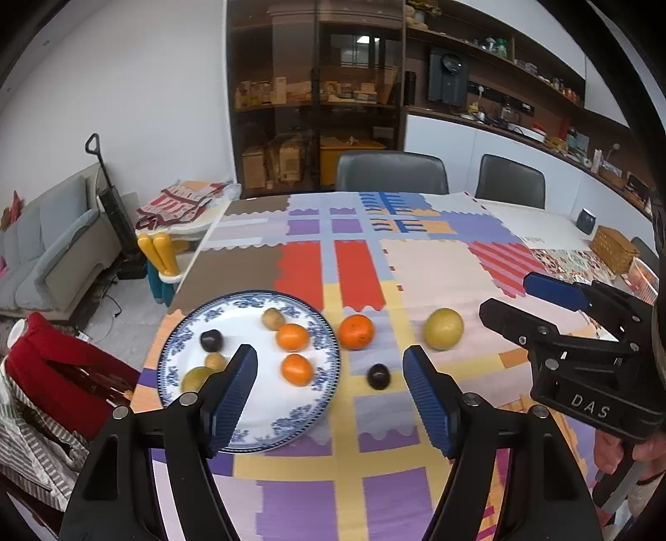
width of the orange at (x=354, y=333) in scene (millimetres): 40
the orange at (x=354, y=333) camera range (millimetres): 273
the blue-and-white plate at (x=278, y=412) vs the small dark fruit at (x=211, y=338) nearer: blue-and-white plate
